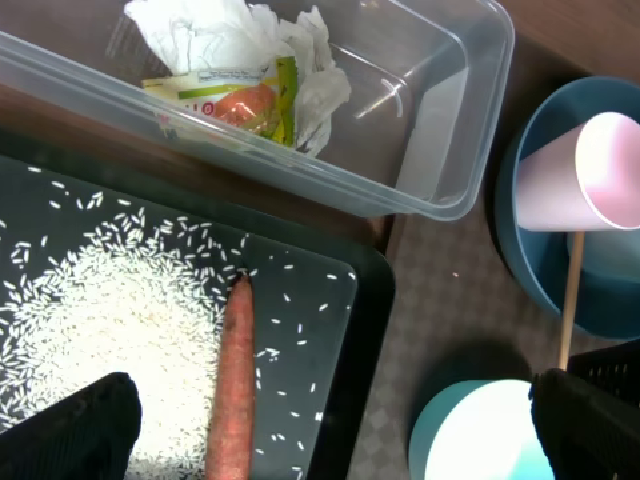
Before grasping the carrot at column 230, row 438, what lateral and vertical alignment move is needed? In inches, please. That's 2.3 inches left and 5.5 inches down.
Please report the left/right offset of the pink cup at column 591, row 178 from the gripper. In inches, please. 6.7 inches right, more or less.
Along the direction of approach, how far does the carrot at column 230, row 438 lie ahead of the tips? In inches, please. I'd say 4.1 inches.
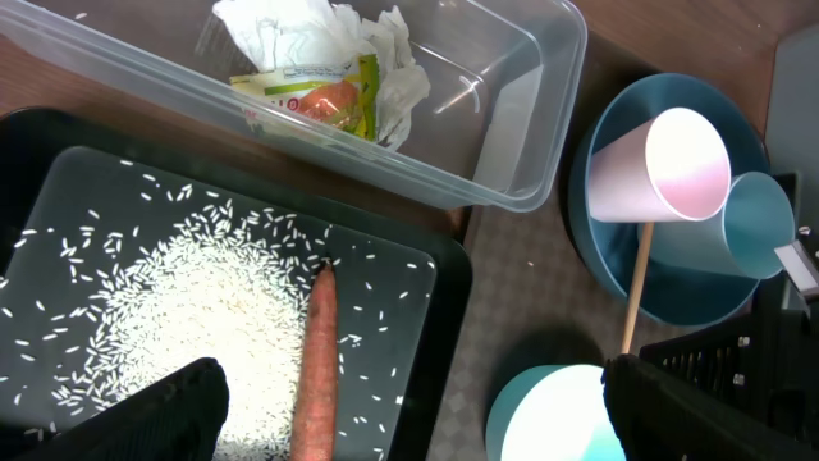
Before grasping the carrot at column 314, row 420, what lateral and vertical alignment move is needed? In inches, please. That's 2.3 inches left and 5.5 inches down.
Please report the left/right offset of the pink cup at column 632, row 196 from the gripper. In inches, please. 6.0 inches right, more or less.
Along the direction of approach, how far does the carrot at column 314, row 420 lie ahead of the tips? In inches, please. I'd say 4.1 inches.
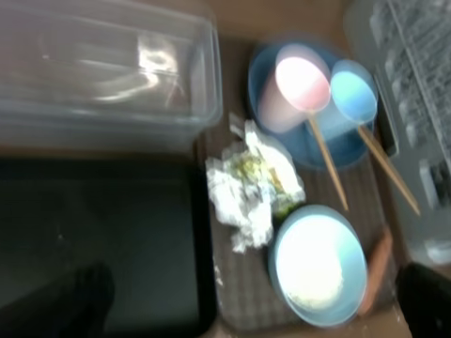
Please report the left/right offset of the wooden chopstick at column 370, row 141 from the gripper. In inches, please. 6.4 inches right, more or less.
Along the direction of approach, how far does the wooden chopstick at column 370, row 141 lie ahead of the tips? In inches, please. I'd say 13.0 inches.
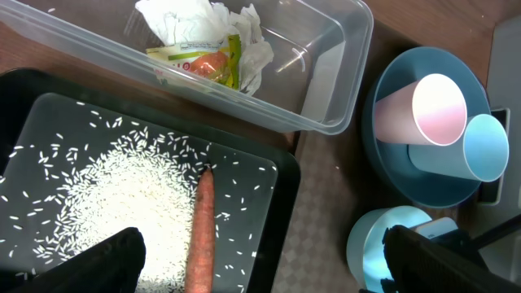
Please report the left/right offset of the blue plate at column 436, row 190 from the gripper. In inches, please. 9.0 inches right, more or less.
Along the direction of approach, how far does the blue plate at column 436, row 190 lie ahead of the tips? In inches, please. I'd say 8.4 inches.
